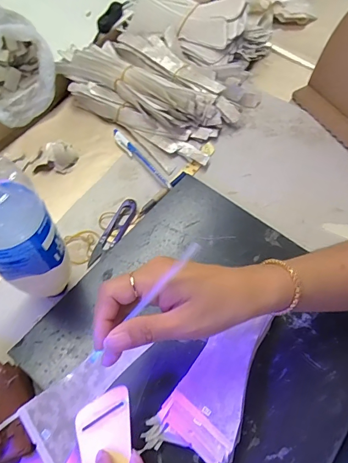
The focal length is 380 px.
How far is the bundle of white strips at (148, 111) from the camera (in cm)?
54.5
